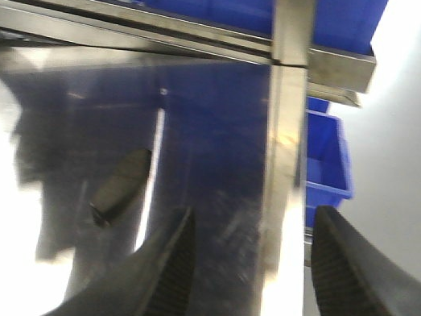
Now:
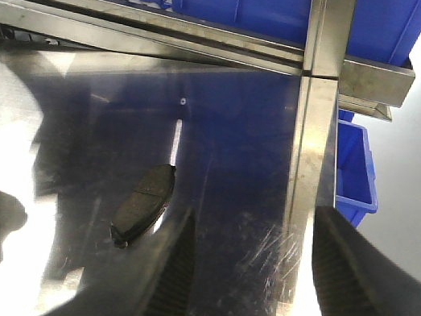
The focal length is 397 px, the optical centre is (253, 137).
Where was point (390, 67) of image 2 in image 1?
[353, 54]
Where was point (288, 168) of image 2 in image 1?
[263, 151]
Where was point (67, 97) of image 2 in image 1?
[43, 91]
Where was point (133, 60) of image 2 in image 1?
[107, 53]
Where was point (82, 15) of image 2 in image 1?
[54, 11]
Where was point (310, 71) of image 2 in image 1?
[279, 60]
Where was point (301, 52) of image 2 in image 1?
[269, 43]
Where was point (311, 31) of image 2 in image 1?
[277, 22]
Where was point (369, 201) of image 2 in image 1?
[345, 188]
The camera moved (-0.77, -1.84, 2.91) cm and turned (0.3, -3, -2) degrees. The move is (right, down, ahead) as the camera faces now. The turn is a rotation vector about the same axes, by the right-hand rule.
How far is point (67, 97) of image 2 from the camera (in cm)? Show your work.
Match in image 1: (43, 91)
Lens distortion: small
With the camera's turn undone = (43, 91) rotated by (-0.3, 3, 2) degrees = (71, 88)
Disparity in y = 88 - 97 = -9 px, too small to triangulate
Depth by eye ≈ 57.9 cm
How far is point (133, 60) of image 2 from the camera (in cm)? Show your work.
Match in image 1: (107, 53)
Lens distortion: small
With the camera's turn undone = (107, 53) rotated by (-0.3, 3, 2) degrees = (133, 52)
Disparity in y = 52 - 60 = -8 px, too small to triangulate
Depth by eye ≈ 68.3 cm
